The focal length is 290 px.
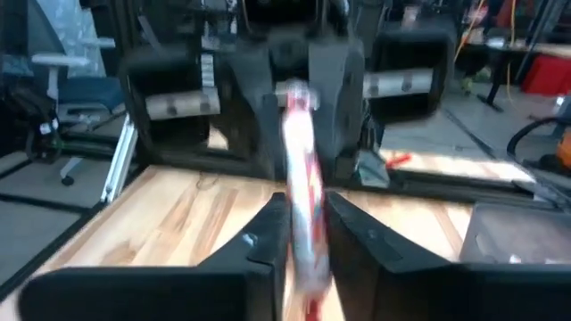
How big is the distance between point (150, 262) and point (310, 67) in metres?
0.329

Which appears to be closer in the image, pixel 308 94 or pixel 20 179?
pixel 308 94

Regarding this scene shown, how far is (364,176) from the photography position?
51.0cm

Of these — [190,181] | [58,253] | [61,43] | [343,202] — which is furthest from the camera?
[61,43]

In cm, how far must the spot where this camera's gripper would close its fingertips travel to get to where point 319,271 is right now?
2.8

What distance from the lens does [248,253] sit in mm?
62

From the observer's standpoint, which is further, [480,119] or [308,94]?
[480,119]

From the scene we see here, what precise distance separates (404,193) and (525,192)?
0.719 ft

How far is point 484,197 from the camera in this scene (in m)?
0.496

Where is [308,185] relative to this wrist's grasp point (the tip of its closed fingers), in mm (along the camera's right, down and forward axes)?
(-3, -10, -13)

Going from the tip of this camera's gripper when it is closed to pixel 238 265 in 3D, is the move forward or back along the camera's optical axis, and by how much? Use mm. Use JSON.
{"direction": "back", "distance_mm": 52}

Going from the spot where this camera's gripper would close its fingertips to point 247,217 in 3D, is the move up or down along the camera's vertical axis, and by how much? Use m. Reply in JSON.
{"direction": "down", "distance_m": 0.070}

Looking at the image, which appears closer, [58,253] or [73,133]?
[58,253]

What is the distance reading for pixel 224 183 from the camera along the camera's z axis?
51.9 centimetres

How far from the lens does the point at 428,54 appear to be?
0.544ft

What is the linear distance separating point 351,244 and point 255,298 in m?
0.046

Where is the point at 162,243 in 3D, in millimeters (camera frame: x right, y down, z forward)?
(-163, 114, 386)

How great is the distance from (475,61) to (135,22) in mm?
4222

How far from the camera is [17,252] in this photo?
355 mm

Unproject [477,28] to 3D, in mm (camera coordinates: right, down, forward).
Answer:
(2287, -1538, 3393)

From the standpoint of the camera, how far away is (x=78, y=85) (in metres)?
2.024

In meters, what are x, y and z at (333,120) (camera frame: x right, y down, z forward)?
(0.020, -0.016, 0.120)

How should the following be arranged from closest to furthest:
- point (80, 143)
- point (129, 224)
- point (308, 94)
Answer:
point (308, 94)
point (129, 224)
point (80, 143)

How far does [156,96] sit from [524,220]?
46.8cm

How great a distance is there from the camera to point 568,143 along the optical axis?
7.311 feet

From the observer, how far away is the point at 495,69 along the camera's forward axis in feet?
11.866

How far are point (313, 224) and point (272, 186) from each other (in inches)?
16.94
